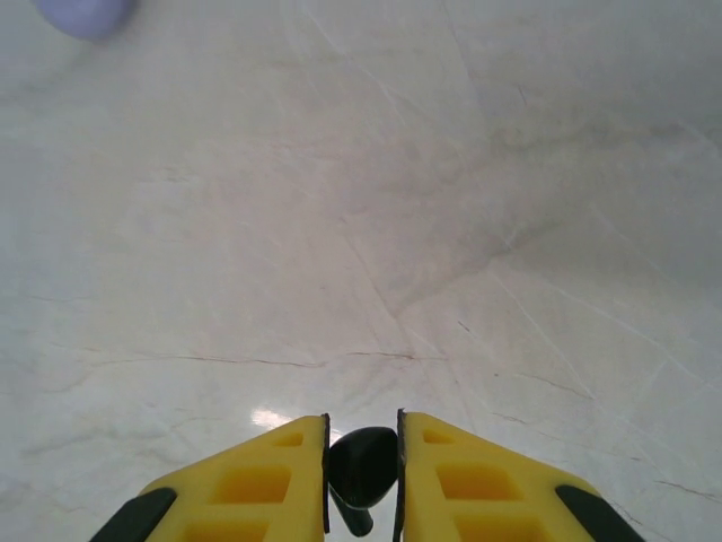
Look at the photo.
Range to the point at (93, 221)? 0.214 meters
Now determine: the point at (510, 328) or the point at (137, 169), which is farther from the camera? The point at (137, 169)
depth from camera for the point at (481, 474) 0.069 meters
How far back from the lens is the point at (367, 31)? 0.161 meters
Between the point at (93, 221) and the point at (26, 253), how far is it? 0.051 meters
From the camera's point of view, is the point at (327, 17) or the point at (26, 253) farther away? The point at (26, 253)
